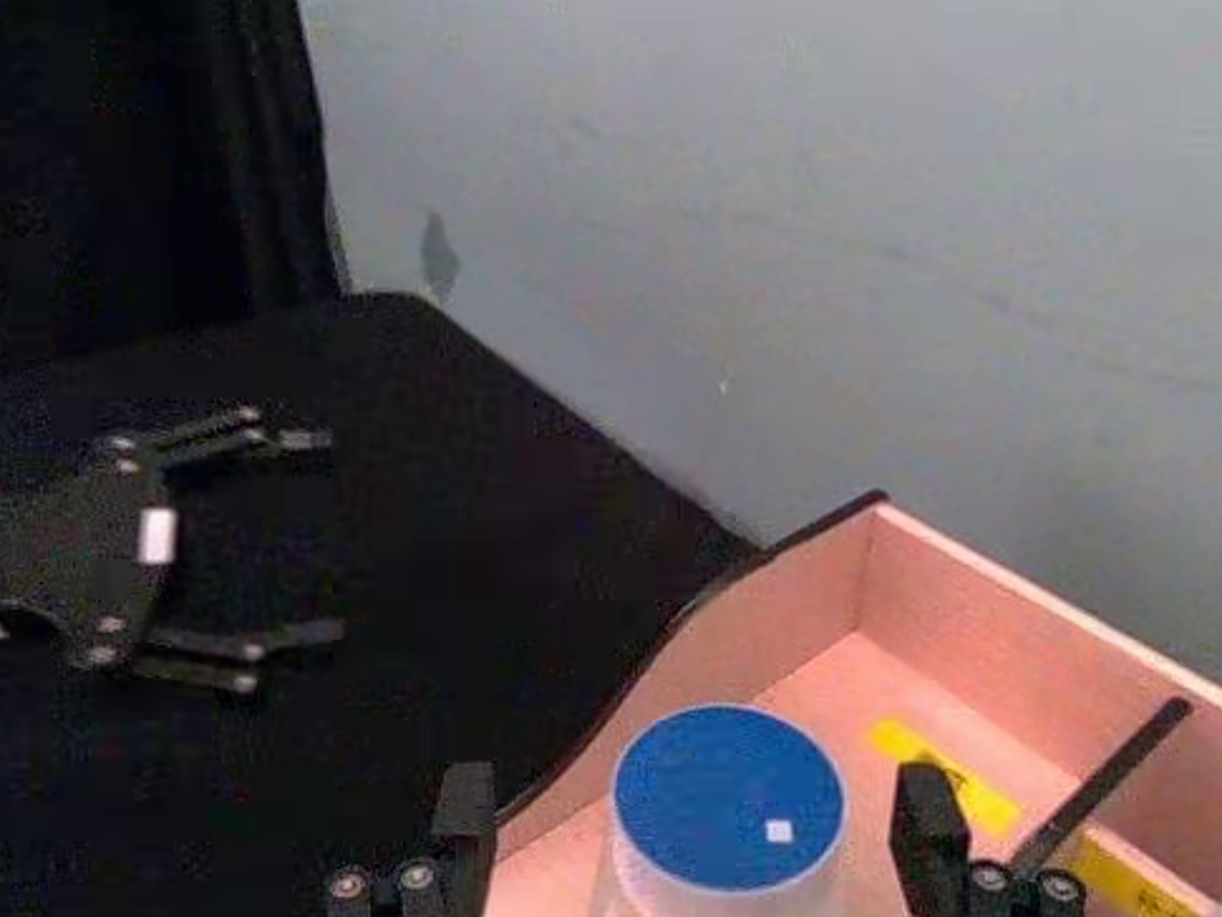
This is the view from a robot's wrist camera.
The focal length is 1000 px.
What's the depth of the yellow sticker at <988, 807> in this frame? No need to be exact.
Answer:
Maybe 11 inches.
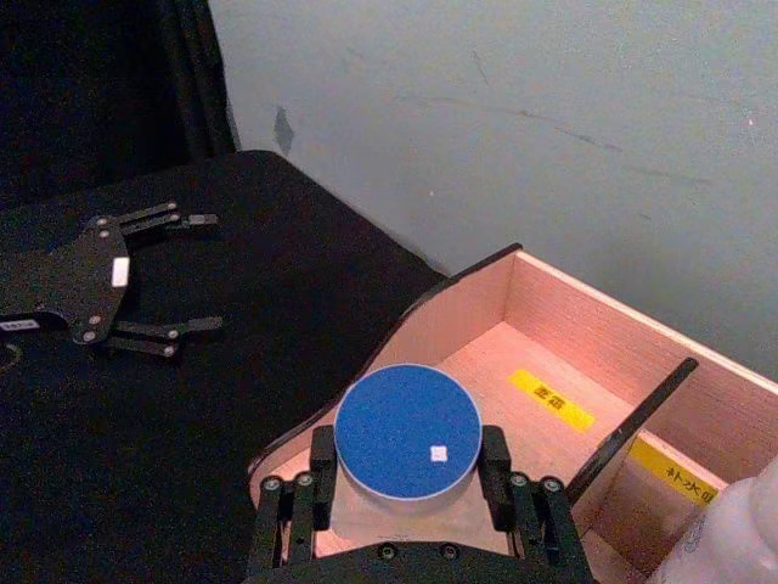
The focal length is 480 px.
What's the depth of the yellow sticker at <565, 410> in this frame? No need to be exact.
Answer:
Maybe 10 inches.
